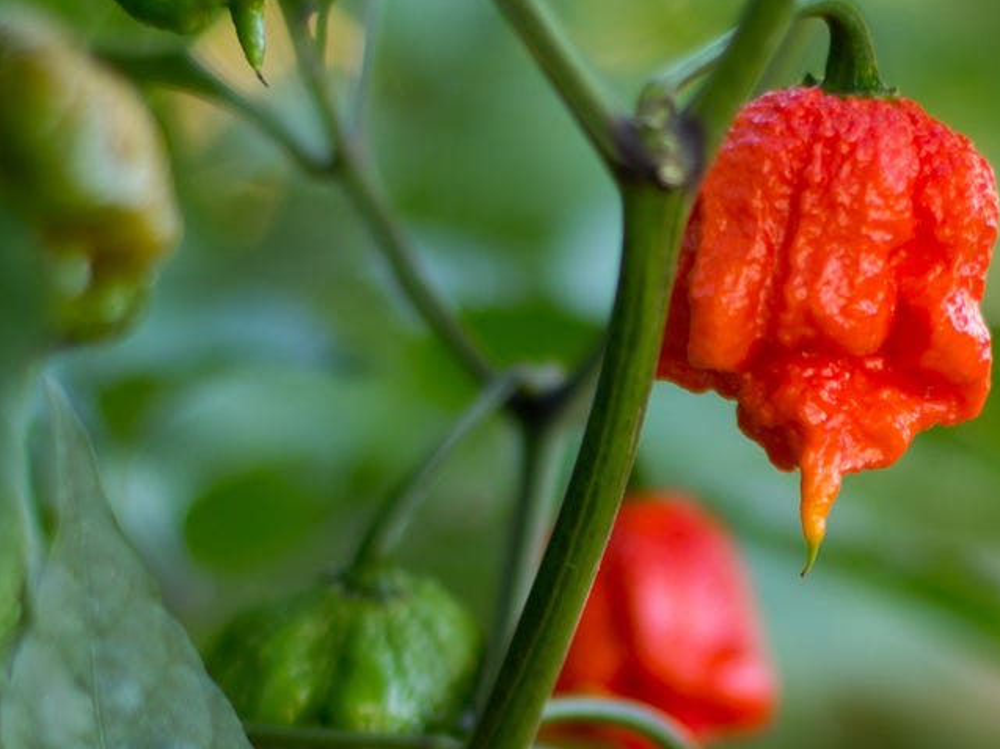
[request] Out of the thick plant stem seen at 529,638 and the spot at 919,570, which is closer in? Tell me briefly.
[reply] The thick plant stem seen at 529,638.
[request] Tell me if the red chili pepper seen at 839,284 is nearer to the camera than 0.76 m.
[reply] Yes.
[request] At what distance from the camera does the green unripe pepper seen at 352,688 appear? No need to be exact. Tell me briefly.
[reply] Close to 0.43 m.
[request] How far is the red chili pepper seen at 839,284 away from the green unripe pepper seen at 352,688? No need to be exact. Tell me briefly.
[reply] I'd say 0.09 m.
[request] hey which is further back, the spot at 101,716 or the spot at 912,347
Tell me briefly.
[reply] Farther: the spot at 912,347
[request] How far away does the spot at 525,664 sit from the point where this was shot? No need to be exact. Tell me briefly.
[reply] The camera is 0.38 m from the spot at 525,664.
